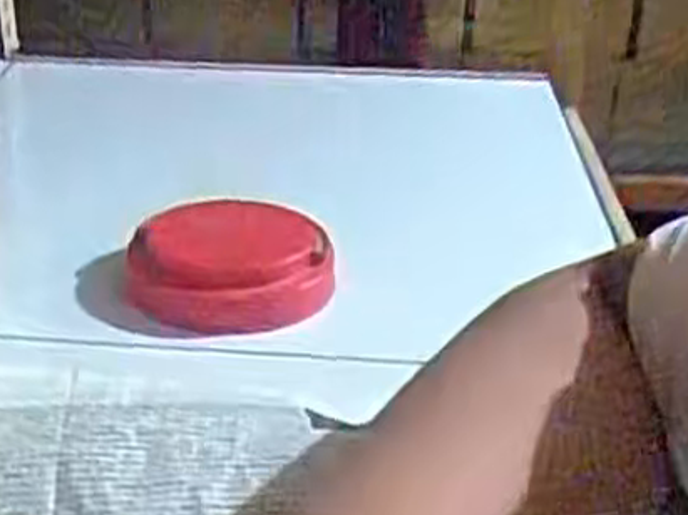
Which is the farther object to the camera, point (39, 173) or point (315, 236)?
point (39, 173)

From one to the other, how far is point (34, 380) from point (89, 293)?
0.387 ft

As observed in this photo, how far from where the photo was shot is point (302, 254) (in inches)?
20.62

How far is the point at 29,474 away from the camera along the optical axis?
1.183 feet

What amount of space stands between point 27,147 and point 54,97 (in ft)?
0.229

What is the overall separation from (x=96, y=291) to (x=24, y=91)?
29.2cm

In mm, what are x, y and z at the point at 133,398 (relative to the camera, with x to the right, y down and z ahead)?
(-75, 50, 396)

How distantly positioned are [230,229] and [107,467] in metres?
0.192

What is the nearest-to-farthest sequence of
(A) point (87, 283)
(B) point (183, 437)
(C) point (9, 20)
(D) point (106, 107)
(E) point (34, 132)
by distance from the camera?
1. (B) point (183, 437)
2. (A) point (87, 283)
3. (D) point (106, 107)
4. (E) point (34, 132)
5. (C) point (9, 20)

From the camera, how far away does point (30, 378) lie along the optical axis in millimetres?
400

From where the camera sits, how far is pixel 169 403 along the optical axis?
0.398 m

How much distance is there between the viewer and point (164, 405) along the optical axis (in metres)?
0.395

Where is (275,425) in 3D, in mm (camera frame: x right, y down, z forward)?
(-24, 59, 395)

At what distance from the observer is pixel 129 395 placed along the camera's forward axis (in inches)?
15.64

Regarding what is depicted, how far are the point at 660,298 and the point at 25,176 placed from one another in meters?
0.562

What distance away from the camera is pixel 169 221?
543 mm

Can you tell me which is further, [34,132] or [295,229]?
[34,132]

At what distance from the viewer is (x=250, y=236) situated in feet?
1.724

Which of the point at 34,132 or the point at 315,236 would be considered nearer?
the point at 315,236

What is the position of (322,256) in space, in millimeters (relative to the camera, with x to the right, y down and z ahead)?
(-10, 0, 521)

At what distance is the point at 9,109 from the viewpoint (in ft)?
2.543

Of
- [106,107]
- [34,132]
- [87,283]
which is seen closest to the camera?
[87,283]

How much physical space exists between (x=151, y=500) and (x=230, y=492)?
0.025 m
